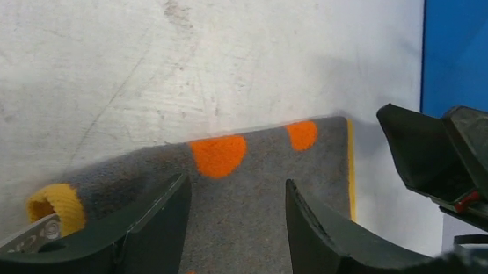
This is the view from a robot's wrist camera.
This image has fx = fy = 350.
Q: which way to nudge the arm for the blue plastic bin at (x=477, y=26), left or right
Answer in a sentence.
A: In this image, the blue plastic bin at (x=477, y=26) sits on the gripper's right.
Q: How far in front of the tool tip does the blue plastic bin at (x=477, y=26) sit along the gripper's pointing direction, ignoring sideways offset? Answer in a sentence.
A: Along where the gripper points, the separation between its tips and the blue plastic bin at (x=477, y=26) is 31.4 cm.
